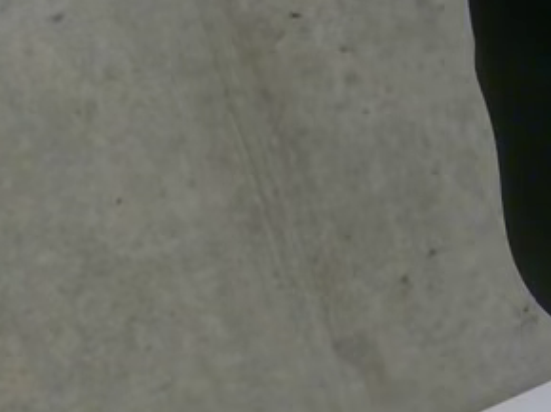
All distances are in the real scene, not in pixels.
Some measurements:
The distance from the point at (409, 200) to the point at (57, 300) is 13.7 in.
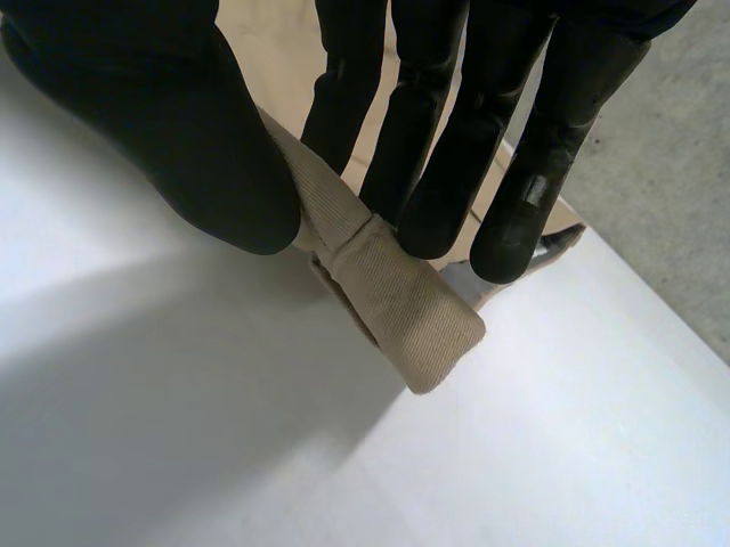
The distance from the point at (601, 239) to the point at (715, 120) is 6.9 in.
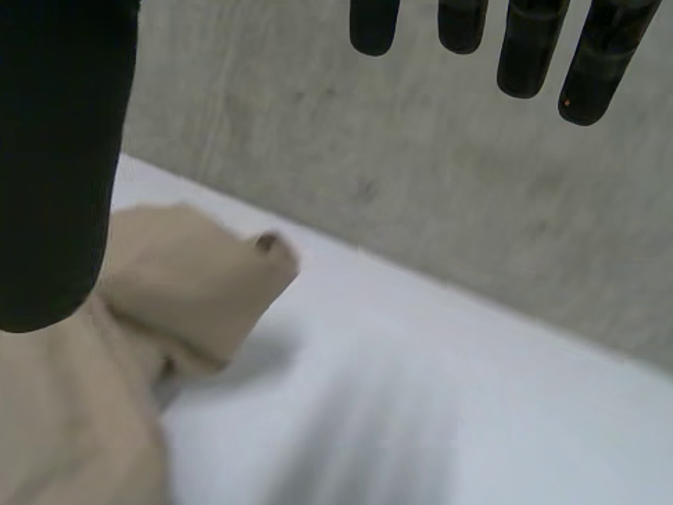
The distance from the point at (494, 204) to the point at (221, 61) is 14.3 in.
